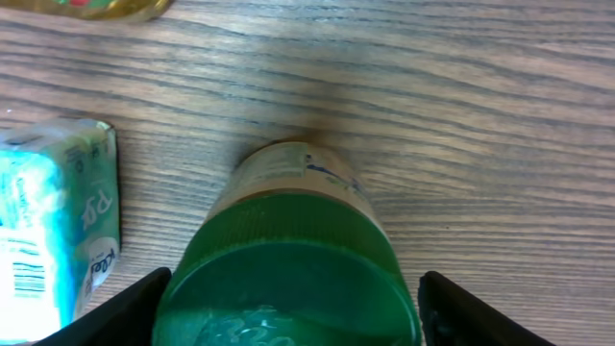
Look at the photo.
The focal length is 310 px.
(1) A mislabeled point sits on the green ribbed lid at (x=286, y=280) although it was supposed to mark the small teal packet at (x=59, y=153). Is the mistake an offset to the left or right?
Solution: right
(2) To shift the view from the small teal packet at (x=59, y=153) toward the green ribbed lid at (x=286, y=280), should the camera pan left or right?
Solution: right
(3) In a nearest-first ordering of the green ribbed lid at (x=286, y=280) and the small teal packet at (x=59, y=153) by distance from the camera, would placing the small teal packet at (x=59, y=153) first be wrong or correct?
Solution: wrong
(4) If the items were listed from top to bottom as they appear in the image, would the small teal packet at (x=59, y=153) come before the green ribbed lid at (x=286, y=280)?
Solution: yes
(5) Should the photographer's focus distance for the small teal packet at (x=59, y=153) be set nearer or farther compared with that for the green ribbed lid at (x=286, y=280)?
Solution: farther
